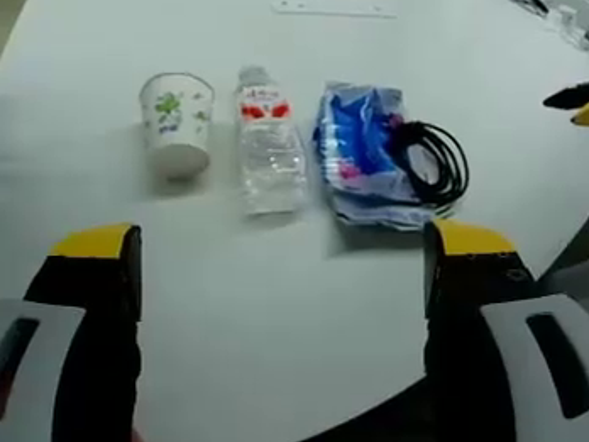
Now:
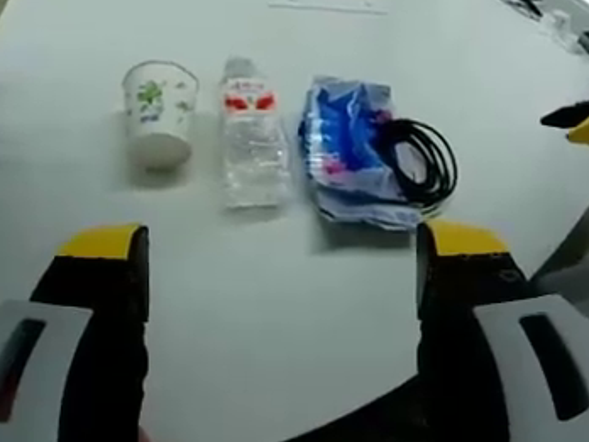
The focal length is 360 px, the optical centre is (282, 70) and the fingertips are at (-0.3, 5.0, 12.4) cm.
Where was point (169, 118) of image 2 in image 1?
[188, 129]
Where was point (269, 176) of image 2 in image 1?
[286, 183]
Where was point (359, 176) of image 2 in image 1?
[374, 180]
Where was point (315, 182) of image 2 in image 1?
[331, 186]
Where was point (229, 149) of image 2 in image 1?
[246, 157]
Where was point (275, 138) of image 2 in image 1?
[291, 144]
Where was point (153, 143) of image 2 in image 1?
[172, 153]
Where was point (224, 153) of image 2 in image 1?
[241, 161]
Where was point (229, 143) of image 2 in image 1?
[246, 151]
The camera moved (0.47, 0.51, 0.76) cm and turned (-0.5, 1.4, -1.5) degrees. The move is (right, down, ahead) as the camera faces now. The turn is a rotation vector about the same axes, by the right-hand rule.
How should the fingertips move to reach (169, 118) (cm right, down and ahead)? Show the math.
Same point in image 1: (188, 129)
Lens distortion: small
With the camera's turn undone = (188, 129) rotated by (0.5, -1.4, 1.5) degrees = (177, 124)
Shift in x = 177 - 169 = 8 px, too small to triangulate
Depth by eye: about 28.1 cm
Right of the camera: about -9.2 cm
Down from the camera: about 4.0 cm
Offset = (right, down, depth) - fingertips = (-9.2, 4.0, 28.1) - (-0.3, 5.0, 12.4) = (-8.9, -1.0, 15.7) cm
Would closing now pinch that exact spot? no
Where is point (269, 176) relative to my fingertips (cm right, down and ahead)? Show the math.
Same point in image 1: (286, 183)
Lens distortion: small
With the camera's turn undone = (286, 183) rotated by (0.5, -1.4, 1.5) degrees = (274, 180)
Shift in x = 274 - 269 = 5 px, too small to triangulate
Depth by eye: about 29.7 cm
Right of the camera: about -1.1 cm
Down from the camera: about 9.1 cm
Offset = (right, down, depth) - fingertips = (-1.1, 9.1, 29.7) - (-0.3, 5.0, 12.4) = (-0.8, 4.1, 17.3) cm
Would closing now pinch that exact spot? no
